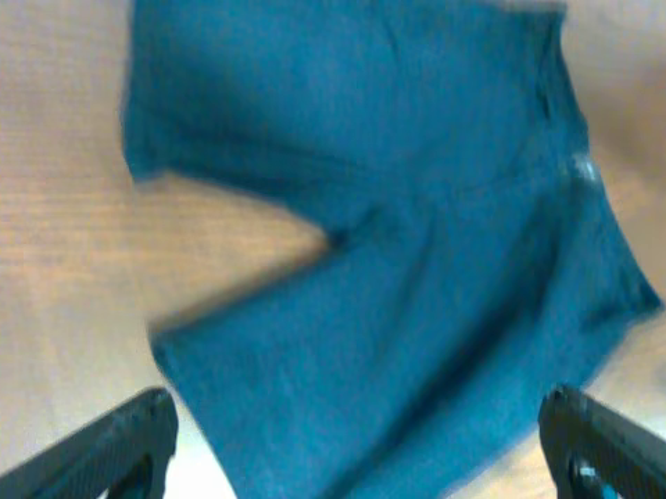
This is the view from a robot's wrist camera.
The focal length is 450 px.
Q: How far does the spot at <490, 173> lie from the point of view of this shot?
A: 47.4 cm
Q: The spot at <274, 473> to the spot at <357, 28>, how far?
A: 42.3 cm
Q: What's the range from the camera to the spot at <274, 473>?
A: 35.0 cm
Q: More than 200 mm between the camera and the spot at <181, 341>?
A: yes
